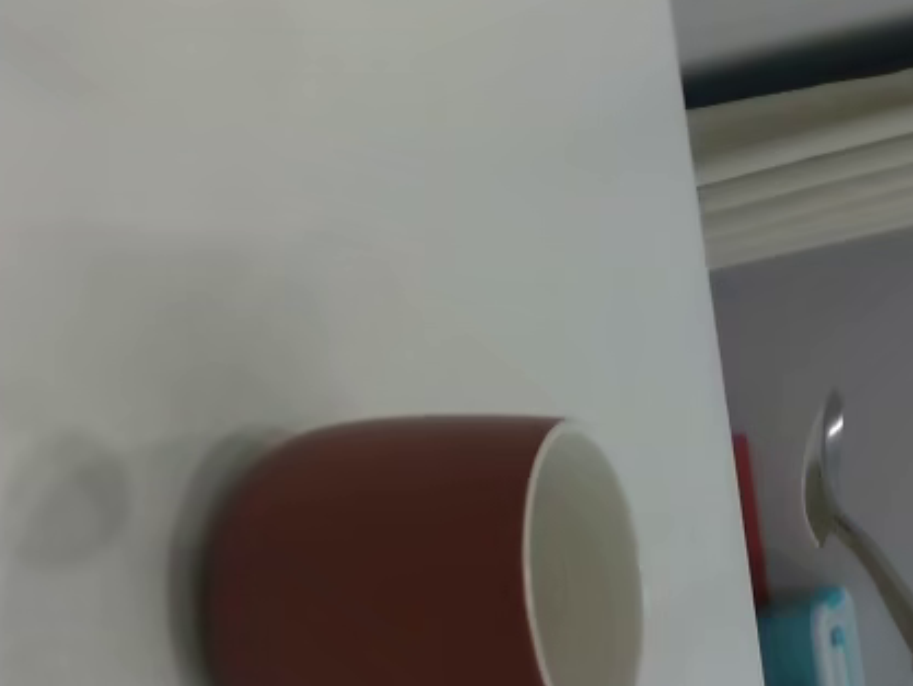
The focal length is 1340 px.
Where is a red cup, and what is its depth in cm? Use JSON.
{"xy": [423, 601], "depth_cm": 29.9}
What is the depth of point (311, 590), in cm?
30.6
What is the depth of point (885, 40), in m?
1.169
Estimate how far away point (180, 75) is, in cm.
34.6
